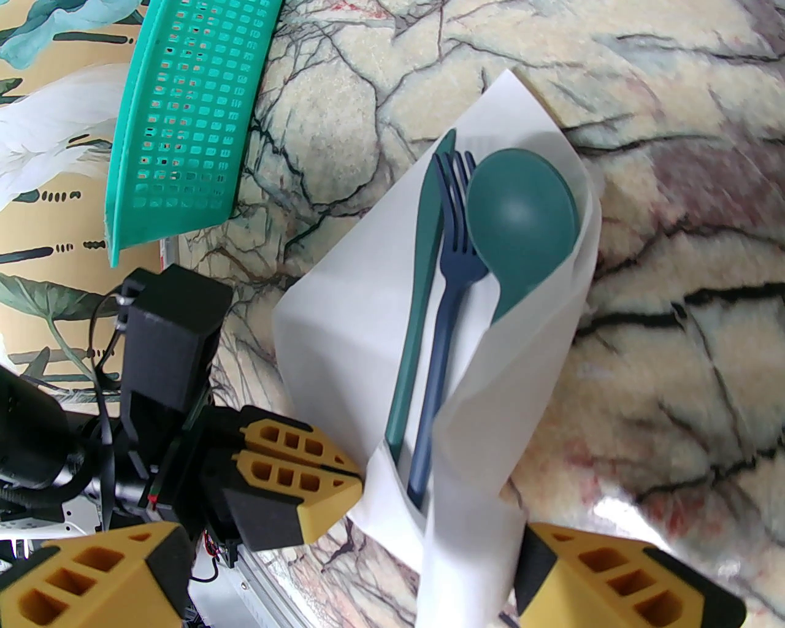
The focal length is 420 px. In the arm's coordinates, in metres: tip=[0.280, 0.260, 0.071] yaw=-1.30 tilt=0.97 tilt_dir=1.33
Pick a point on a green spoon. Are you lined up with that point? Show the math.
Green spoon: pixel (522, 212)
Where the gripper would land if lowered straight down: (515, 448)
Error right in the image ≈ 0.009 m
Error up in the image ≈ 0.077 m
Image right, in the arm's axes = (cos(yaw), sin(yaw)) = (cos(-1.30), sin(-1.30)) = (0.267, -0.964)
Image up, in the arm's axes = (-sin(yaw), cos(yaw)) = (0.964, 0.267)
Move = error right × image right + error up × image up = 0.009 × (0.267, -0.964) + 0.077 × (0.964, 0.267) = (0.077, 0.012) m
Target = tip + move = (0.280, 0.260) + (0.077, 0.012) = (0.357, 0.272) m
Distance to move = √(0.077² + 0.012²) = 0.078 m
Lined up (within 0.02 m)? 0.078 ≥ 0.02, so no
